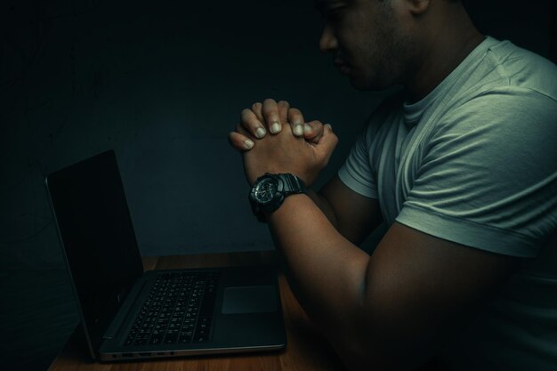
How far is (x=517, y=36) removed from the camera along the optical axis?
148cm

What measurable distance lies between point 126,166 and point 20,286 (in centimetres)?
51

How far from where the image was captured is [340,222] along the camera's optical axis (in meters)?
1.20

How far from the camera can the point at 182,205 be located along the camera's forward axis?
1.56 m

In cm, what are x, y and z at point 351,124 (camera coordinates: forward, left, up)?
(154, -24, 20)

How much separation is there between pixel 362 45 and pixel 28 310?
1247 mm

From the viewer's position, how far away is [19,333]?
1.38 meters

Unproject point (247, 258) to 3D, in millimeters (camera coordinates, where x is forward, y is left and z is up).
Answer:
(1262, 82, -195)

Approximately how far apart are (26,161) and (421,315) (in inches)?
51.9

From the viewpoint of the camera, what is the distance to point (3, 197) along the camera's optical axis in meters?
1.50

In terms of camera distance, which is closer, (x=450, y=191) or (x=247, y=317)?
(x=450, y=191)

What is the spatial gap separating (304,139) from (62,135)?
89 cm

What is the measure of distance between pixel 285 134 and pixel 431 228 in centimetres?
38

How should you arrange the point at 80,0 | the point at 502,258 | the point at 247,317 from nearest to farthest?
the point at 502,258, the point at 247,317, the point at 80,0

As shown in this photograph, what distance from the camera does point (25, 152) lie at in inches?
58.3

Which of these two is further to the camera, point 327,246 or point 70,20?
point 70,20

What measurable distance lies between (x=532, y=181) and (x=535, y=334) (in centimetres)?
29

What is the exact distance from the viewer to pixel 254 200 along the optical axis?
0.86 meters

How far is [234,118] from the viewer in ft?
4.98

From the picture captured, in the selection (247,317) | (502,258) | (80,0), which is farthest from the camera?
(80,0)

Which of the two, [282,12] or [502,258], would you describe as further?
[282,12]

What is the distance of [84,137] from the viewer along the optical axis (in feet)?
4.90

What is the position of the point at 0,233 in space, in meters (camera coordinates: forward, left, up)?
(1.52, 0.90, -0.15)
